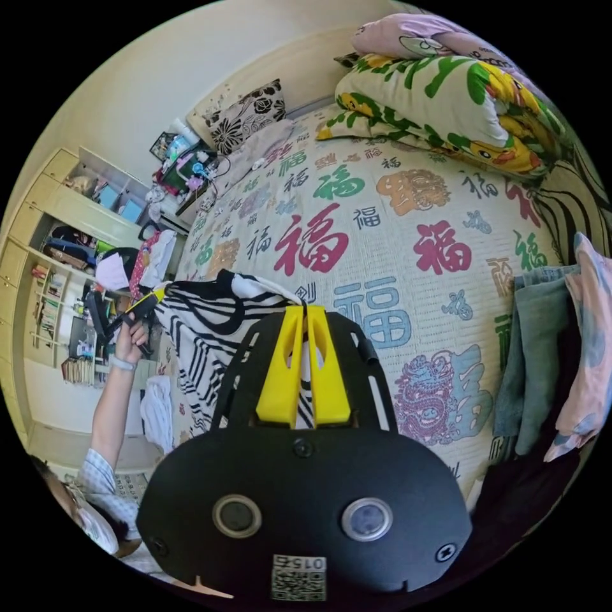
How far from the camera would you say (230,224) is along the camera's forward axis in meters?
0.687

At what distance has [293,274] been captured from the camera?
1.412 feet

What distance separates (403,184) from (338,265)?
29.1cm

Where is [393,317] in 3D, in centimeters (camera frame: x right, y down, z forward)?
(15.5, 1.2, 30.0)

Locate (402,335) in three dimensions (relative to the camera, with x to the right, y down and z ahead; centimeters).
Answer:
(16.6, 4.4, 28.4)

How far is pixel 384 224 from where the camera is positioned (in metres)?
0.355

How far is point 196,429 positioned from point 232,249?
0.661m

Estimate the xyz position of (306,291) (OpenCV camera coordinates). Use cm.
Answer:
(0.0, -4.2, 39.9)

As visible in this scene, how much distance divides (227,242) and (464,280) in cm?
75.4

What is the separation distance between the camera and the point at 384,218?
1.178 ft

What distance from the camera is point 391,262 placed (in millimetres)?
326

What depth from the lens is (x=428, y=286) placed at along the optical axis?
284mm

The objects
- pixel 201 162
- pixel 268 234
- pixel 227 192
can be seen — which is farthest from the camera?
pixel 201 162

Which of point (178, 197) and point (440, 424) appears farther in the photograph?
point (178, 197)

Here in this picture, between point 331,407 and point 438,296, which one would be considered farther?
point 438,296

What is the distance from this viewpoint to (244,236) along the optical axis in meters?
0.595

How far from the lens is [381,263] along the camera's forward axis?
13.19 inches

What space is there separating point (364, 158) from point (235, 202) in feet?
2.039

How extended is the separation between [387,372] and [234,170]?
4.136 ft

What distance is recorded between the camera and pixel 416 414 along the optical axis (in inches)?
9.30

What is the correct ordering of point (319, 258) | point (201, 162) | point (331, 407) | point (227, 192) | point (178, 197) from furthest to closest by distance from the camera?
point (178, 197)
point (201, 162)
point (227, 192)
point (319, 258)
point (331, 407)

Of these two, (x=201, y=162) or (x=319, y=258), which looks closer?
(x=319, y=258)

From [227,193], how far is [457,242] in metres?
1.109
